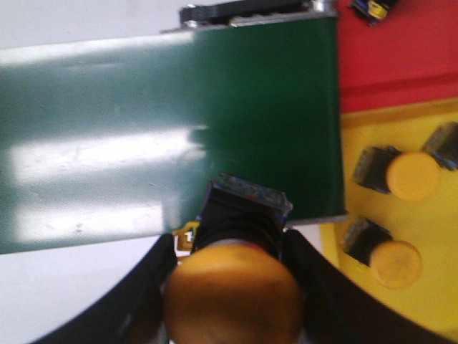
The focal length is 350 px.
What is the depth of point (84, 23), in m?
0.320
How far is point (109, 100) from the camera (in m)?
0.255
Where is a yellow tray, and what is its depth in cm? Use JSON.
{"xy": [426, 223], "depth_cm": 33.7}
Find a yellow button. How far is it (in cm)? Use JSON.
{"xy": [412, 173], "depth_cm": 25.5}
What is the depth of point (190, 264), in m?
0.088
